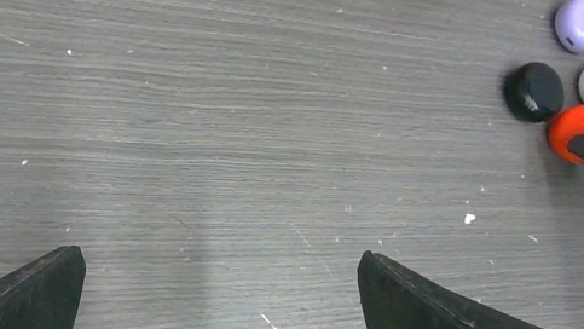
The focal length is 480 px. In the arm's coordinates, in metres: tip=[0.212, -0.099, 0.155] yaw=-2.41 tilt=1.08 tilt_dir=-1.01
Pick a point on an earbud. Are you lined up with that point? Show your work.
Earbud: at (582, 21)
Spot straight below the gripper: (147, 271)
Gap right in the image ≈ 0.352 m
Gap up in the image ≈ 0.217 m
Image right, in the arm's axes = (cos(yaw), sin(yaw)) = (cos(-2.41), sin(-2.41)) = (-0.744, -0.668)
Image up, in the arm's axes = (-sin(yaw), cos(yaw)) = (0.668, -0.744)
Move = gap right * image right + gap up * image up = 0.352 * (-0.744, -0.668) + 0.217 * (0.668, -0.744) = (-0.117, -0.397) m
New position = tip + move = (0.212, -0.099) + (-0.117, -0.397) = (0.095, -0.496) m
Distance to move = sqrt((-0.117)^2 + (-0.397)^2) = 0.414 m
Lined up (within 0.02 m)? 0.414 >= 0.02, so no
